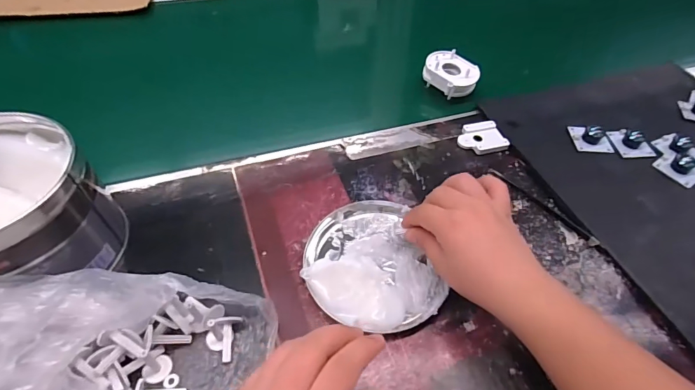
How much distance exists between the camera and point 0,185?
342 mm

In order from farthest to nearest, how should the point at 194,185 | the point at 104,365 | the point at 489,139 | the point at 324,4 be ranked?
the point at 324,4 > the point at 489,139 > the point at 194,185 > the point at 104,365

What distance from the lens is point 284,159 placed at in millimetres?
454

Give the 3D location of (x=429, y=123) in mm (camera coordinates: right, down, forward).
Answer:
(102, -88, 497)

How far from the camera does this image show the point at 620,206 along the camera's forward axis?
0.417 metres

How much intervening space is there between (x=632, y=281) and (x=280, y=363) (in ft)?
1.063

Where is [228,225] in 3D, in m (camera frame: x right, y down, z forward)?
(-0.113, 0.029, 0.401)

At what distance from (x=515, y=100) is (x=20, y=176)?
0.554 m

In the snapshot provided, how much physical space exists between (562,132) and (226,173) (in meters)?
0.397

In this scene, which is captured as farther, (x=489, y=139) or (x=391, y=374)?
(x=489, y=139)

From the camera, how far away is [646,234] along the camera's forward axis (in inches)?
15.49

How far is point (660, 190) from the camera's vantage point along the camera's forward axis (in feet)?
1.406

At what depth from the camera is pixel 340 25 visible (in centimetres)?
83.0

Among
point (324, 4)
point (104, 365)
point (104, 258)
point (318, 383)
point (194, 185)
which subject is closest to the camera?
point (318, 383)

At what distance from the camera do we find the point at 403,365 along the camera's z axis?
12.51 inches

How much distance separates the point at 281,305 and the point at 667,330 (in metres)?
0.326

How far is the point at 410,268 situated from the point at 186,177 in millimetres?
246

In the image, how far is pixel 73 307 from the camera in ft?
0.824

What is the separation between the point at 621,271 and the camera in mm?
366

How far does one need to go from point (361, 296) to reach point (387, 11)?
0.747 metres

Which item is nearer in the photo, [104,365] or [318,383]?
[318,383]

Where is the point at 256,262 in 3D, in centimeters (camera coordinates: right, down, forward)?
(-8.0, 6.0, 37.2)

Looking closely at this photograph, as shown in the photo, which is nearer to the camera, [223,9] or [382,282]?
[382,282]
